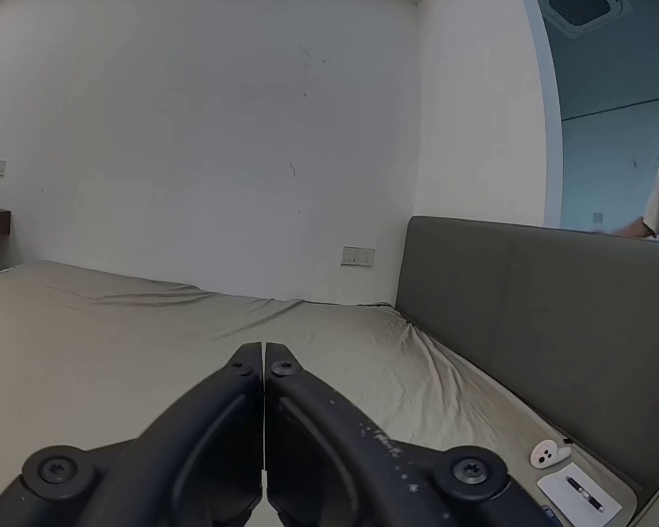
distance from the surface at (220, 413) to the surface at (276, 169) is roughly 1.4 meters
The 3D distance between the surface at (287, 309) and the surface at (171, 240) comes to 0.7 meters.
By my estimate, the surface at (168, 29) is 1.1 meters from the camera.
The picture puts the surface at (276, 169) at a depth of 1.4 meters.
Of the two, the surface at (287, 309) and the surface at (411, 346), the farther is the surface at (287, 309).
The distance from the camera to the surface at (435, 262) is 1.3 meters.
